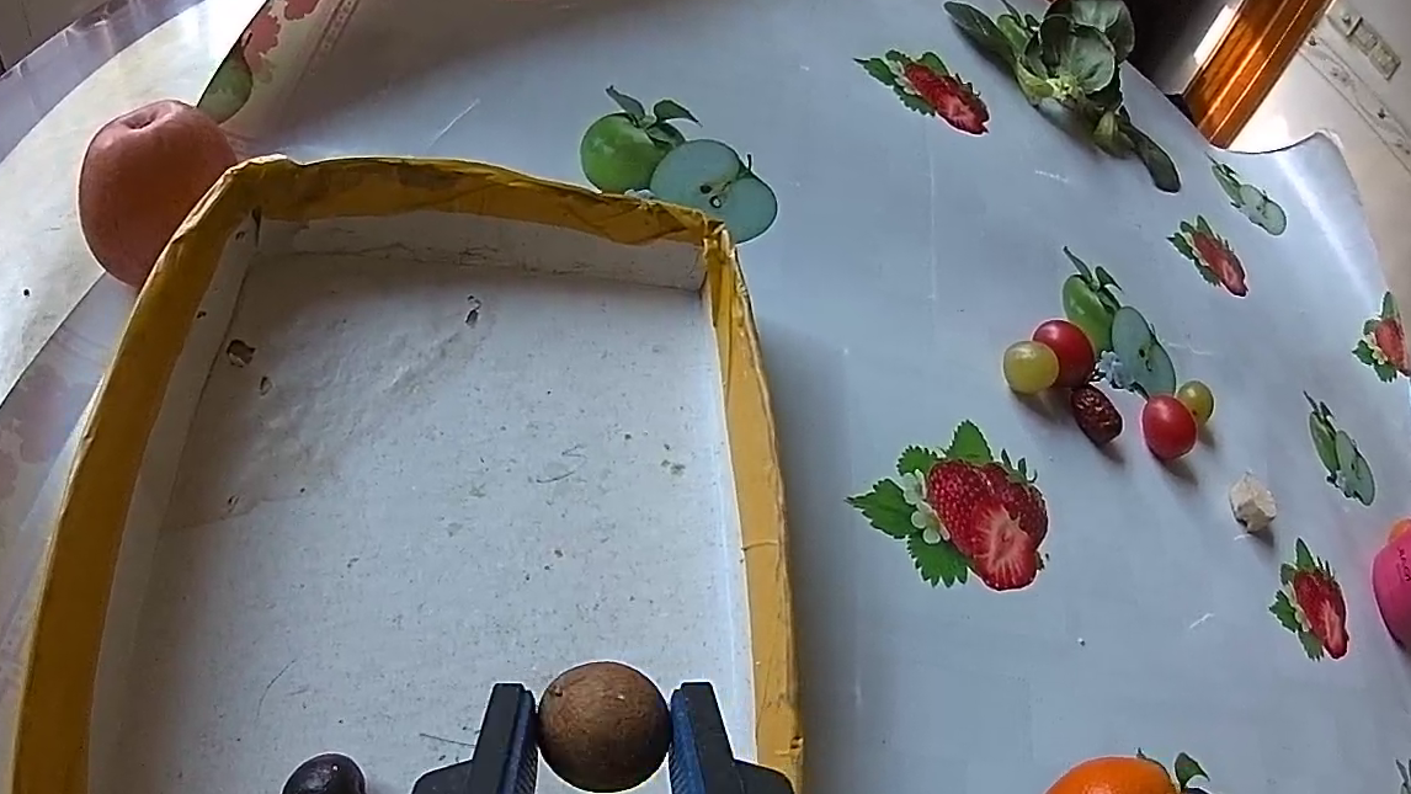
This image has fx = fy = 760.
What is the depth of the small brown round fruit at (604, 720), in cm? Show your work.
Actual span ~ 2.0 cm
Edges: (604, 661), (604, 792)
Apparent span = 792 - 661 = 131 px
Depth = focal length * actual span / apparent span = 760 * 2.0 / 131 = 11.6 cm
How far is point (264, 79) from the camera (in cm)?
29.0
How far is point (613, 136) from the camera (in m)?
0.32
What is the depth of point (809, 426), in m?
0.27
